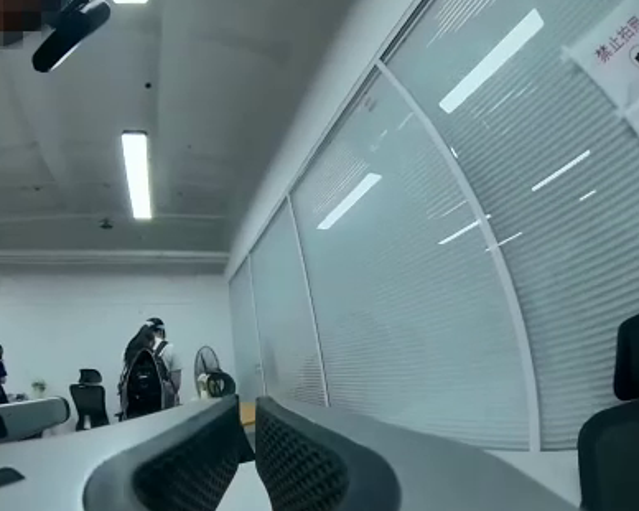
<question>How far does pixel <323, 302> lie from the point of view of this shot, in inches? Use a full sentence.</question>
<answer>The distance between the lens and pixel <323, 302> is 66.6 in.</answer>
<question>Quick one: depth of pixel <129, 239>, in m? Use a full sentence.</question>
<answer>Pixel <129, 239> lies at roughly 3.739 m from the camera.</answer>
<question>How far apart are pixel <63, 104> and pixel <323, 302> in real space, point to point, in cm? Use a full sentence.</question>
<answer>Between pixel <63, 104> and pixel <323, 302>, the distance is 374.4 cm.</answer>
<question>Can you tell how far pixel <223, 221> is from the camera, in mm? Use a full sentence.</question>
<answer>The distance from the camera to pixel <223, 221> is 4493 mm.</answer>
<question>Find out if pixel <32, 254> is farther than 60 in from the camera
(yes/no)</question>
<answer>yes</answer>
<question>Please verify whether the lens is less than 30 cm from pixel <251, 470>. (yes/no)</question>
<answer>no</answer>
